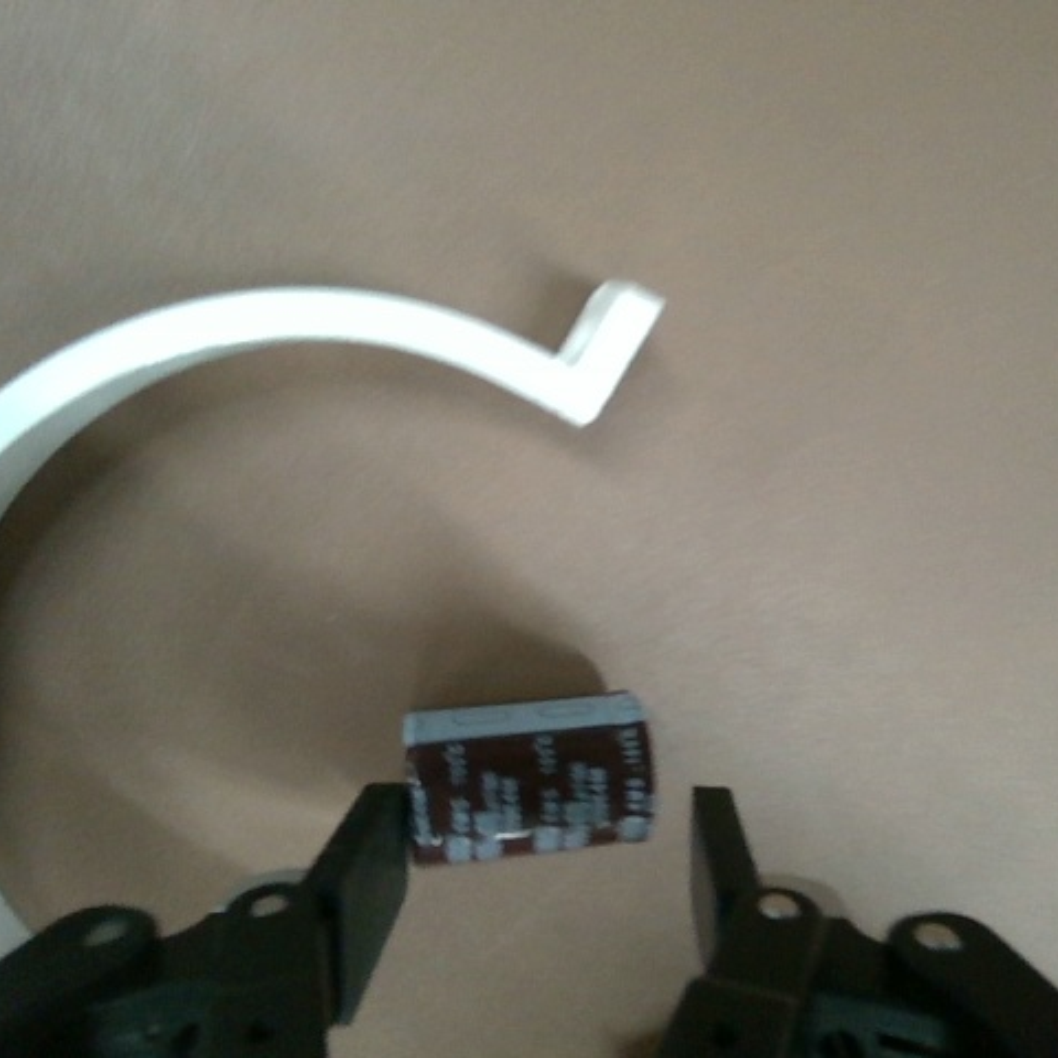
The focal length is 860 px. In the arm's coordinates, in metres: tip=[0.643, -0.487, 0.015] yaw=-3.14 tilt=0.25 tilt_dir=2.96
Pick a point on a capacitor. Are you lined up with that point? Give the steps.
Capacitor: pixel (530, 781)
Going straight down, the gripper lands at: (532, 825)
Gap right in the picture ≈ -0.004 m
Gap up in the picture ≈ 0.023 m
Picture right, in the arm's axes = (cos(yaw), sin(yaw)) = (cos(-3.14), sin(-3.14)) = (-1.000, -0.002)
Picture up, in the arm's axes = (-sin(yaw), cos(yaw)) = (0.002, -1.000)
Move = gap right * picture right + gap up * picture up = -0.004 * (-1.000, -0.002) + 0.023 * (0.002, -1.000) = (0.004, -0.023) m
Target = tip + move = (0.643, -0.487) + (0.004, -0.023) = (0.647, -0.510) m
Distance to move = sqrt(0.004^2 + (-0.023)^2) = 0.023 m
Lined up (within 0.02 m)? 0.023 >= 0.02, so no
